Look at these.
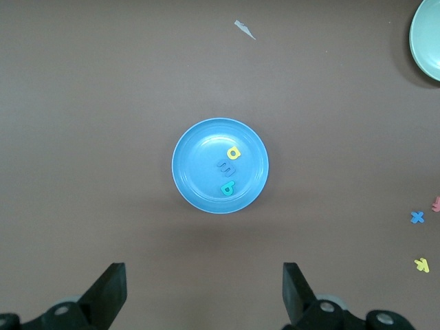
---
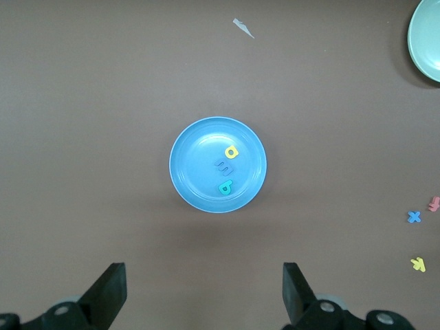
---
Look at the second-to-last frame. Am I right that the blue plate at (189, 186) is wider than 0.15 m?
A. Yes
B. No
A.
